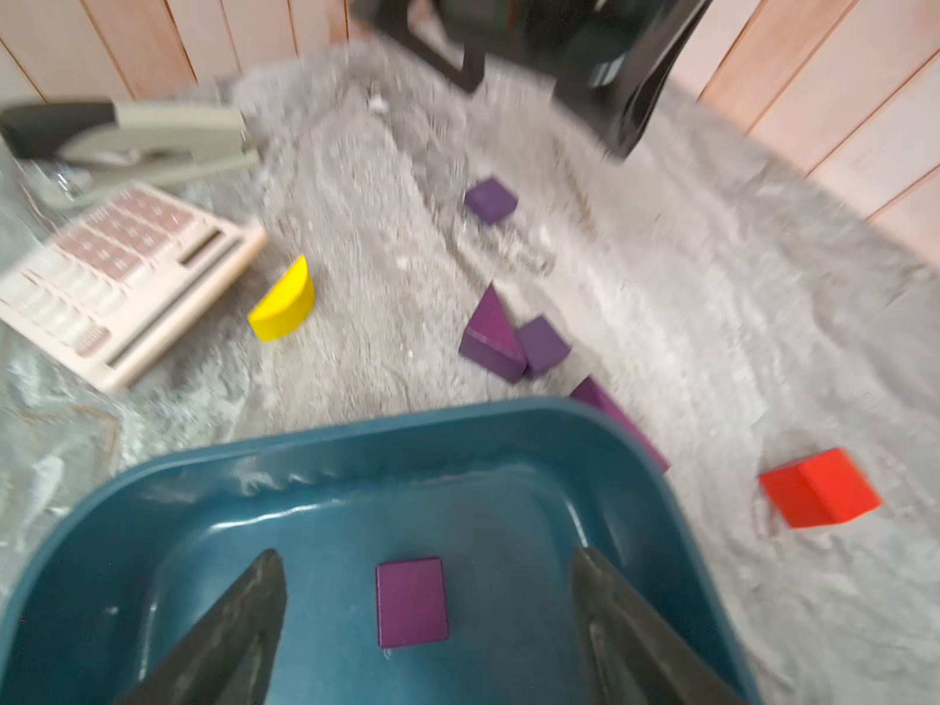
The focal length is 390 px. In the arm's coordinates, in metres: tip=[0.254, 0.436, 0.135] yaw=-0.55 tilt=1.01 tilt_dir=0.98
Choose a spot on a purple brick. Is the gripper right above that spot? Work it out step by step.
Purple brick: pixel (409, 581)
Going straight down, the gripper lands at: (419, 585)
Gap right in the image ≈ -0.005 m
Gap up in the image ≈ 0.002 m
Image right, in the arm's axes = (cos(yaw), sin(yaw)) = (cos(-0.55), sin(-0.55)) = (0.853, -0.523)
Image up, in the arm's axes = (-sin(yaw), cos(yaw)) = (0.523, 0.853)
Move = gap right × image right + gap up × image up = -0.005 × (0.853, -0.523) + 0.002 × (0.523, 0.853) = (-0.003, 0.004) m
Target = tip + move = (0.254, 0.436) + (-0.003, 0.004) = (0.251, 0.440) m
Length of the move = √((-0.003)² + 0.004²) = 0.005 m
Lined up (within 0.02 m)? 0.005 < 0.02, so yes
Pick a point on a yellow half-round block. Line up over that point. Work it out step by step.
Yellow half-round block: pixel (284, 306)
Going straight down, the gripper lands at: (419, 585)
Gap right in the image ≈ -0.085 m
Gap up in the image ≈ 0.135 m
Image right, in the arm's axes = (cos(yaw), sin(yaw)) = (cos(-0.55), sin(-0.55)) = (0.853, -0.523)
Image up, in the arm's axes = (-sin(yaw), cos(yaw)) = (0.523, 0.853)
Move = gap right × image right + gap up × image up = -0.085 × (0.853, -0.523) + 0.135 × (0.523, 0.853) = (-0.002, 0.160) m
Target = tip + move = (0.254, 0.436) + (-0.002, 0.160) = (0.252, 0.596) m
Length of the move = √((-0.002)² + 0.160²) = 0.160 m
Lined up to begin with (within 0.02 m)? 0.160 ≥ 0.02, so no
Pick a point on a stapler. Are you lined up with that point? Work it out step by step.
Stapler: pixel (84, 148)
Going straight down, the gripper lands at: (419, 585)
Gap right in the image ≈ -0.243 m
Gap up in the image ≈ 0.247 m
Image right, in the arm's axes = (cos(yaw), sin(yaw)) = (cos(-0.55), sin(-0.55)) = (0.853, -0.523)
Image up, in the arm's axes = (-sin(yaw), cos(yaw)) = (0.523, 0.853)
Move = gap right × image right + gap up × image up = -0.243 × (0.853, -0.523) + 0.247 × (0.523, 0.853) = (-0.078, 0.338) m
Target = tip + move = (0.254, 0.436) + (-0.078, 0.338) = (0.176, 0.774) m
Length of the move = √((-0.078)² + 0.338²) = 0.347 m
Lined up (within 0.02 m)? 0.347 ≥ 0.02, so no
